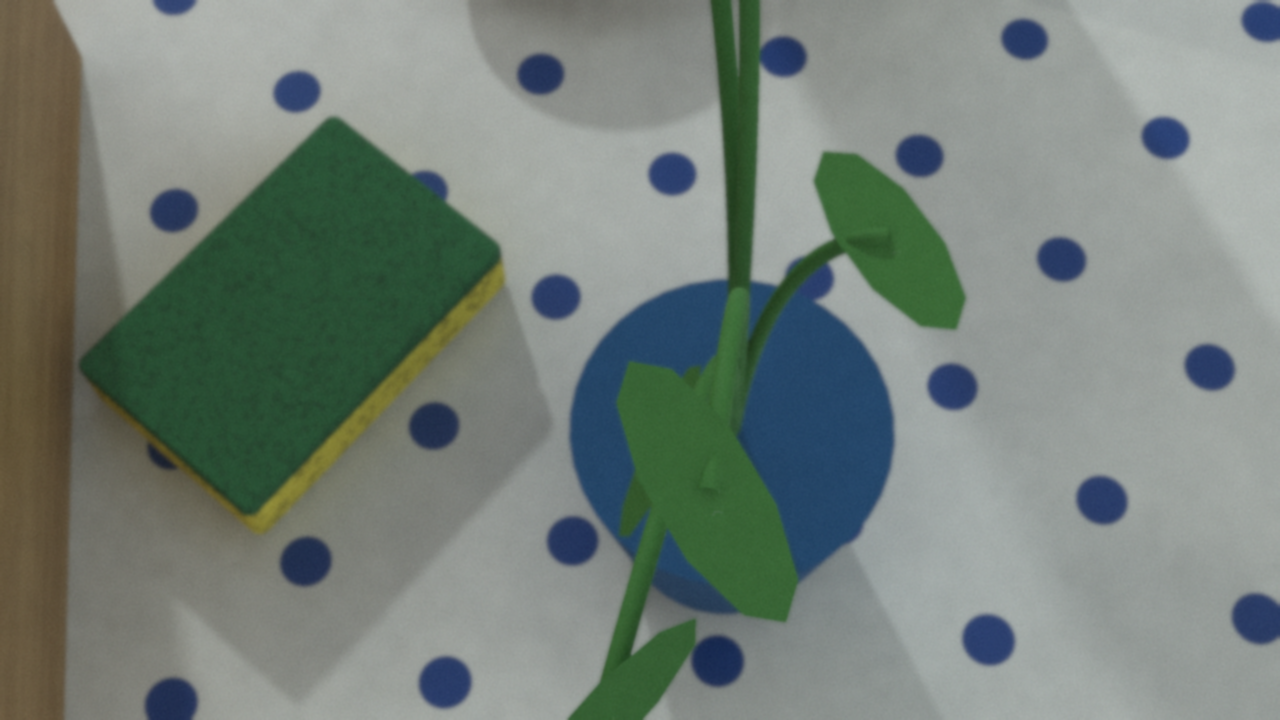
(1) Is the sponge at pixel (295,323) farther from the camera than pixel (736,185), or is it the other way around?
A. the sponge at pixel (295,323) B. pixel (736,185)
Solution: A. the sponge at pixel (295,323)
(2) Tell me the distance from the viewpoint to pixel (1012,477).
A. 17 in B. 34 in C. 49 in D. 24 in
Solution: D. 24 in
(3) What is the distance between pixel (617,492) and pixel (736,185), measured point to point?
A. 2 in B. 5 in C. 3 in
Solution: B. 5 in
